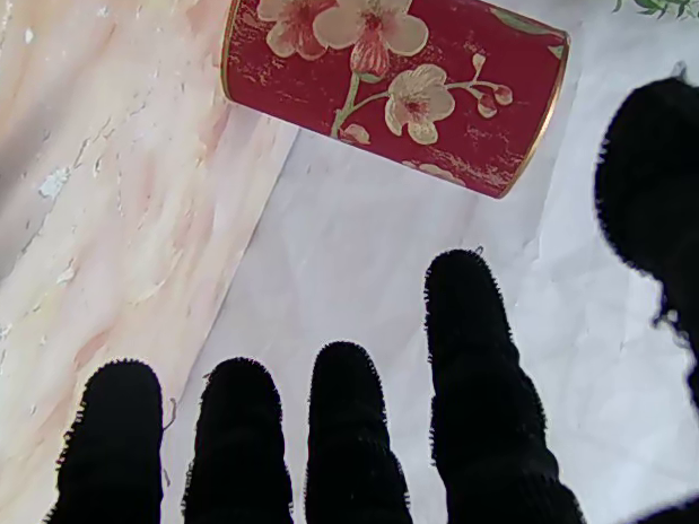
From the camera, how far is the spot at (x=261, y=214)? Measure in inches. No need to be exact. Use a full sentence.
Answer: The camera sees the spot at (x=261, y=214) at a depth of 24 inches.
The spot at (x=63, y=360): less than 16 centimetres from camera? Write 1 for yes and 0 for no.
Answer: 0
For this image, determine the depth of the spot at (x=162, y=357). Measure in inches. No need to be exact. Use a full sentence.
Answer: The distance between the lens and the spot at (x=162, y=357) is 17 inches.
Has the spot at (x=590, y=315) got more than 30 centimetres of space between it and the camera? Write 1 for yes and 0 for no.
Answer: 1
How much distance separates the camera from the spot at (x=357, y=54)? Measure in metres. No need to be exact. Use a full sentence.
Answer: Measured from the camera, the spot at (x=357, y=54) is 0.31 metres away.
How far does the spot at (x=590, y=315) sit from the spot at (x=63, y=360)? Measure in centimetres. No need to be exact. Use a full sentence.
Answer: The Euclidean distance from the spot at (x=63, y=360) to the spot at (x=590, y=315) measures 46 centimetres.
